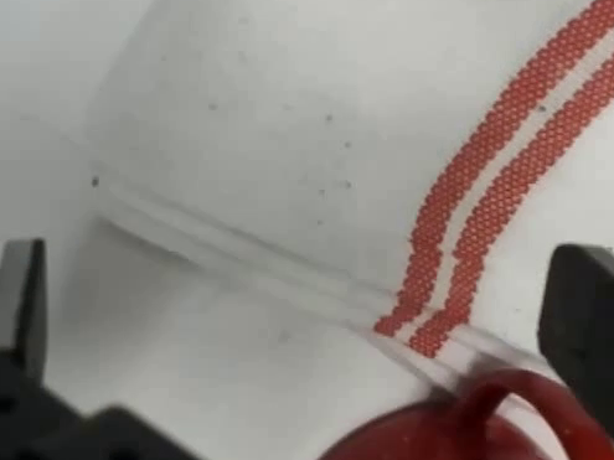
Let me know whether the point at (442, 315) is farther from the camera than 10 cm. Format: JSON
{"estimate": true}
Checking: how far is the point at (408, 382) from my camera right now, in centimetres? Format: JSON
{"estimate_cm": 26.7}
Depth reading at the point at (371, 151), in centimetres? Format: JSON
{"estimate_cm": 21.2}
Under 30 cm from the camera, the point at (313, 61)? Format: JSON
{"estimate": true}
